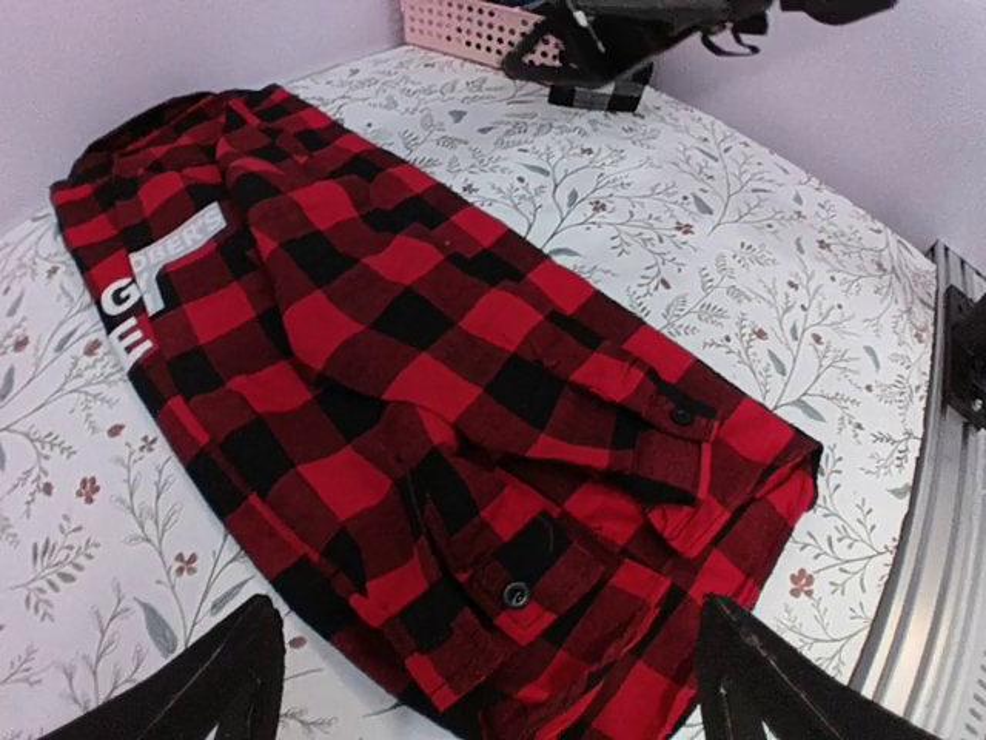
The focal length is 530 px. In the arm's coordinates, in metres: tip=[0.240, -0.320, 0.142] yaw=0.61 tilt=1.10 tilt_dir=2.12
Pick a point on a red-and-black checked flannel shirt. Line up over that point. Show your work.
Red-and-black checked flannel shirt: at (484, 477)
Spot straight below the gripper: (457, 664)
Offset right in the image ≈ 0.012 m
Offset up in the image ≈ 0.087 m
Image right, in the arm's axes = (cos(yaw), sin(yaw)) = (cos(0.61), sin(0.61)) = (0.820, 0.573)
Image up, in the arm's axes = (-sin(yaw), cos(yaw)) = (-0.573, 0.820)
Move = offset right × image right + offset up × image up = 0.012 × (0.820, 0.573) + 0.087 × (-0.573, 0.820) = (-0.040, 0.078) m
Target = tip + move = (0.240, -0.320) + (-0.040, 0.078) = (0.200, -0.242) m
Distance to move = √((-0.040)² + 0.078²) = 0.088 m
Lined up to begin with (within 0.02 m)? 0.088 ≥ 0.02, so no
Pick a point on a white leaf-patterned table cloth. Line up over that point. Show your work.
White leaf-patterned table cloth: at (694, 224)
Spot straight below the gripper: (457, 664)
Offset right in the image ≈ 0.192 m
Offset up in the image ≈ 0.329 m
Image right, in the arm's axes = (cos(yaw), sin(yaw)) = (cos(0.61), sin(0.61)) = (0.820, 0.573)
Image up, in the arm's axes = (-sin(yaw), cos(yaw)) = (-0.573, 0.820)
Move = offset right × image right + offset up × image up = 0.192 × (0.820, 0.573) + 0.329 × (-0.573, 0.820) = (-0.031, 0.380) m
Target = tip + move = (0.240, -0.320) + (-0.031, 0.380) = (0.209, 0.060) m
Distance to move = √((-0.031)² + 0.380²) = 0.381 m
Lined up to begin with (within 0.02 m)? 0.381 ≥ 0.02, so no
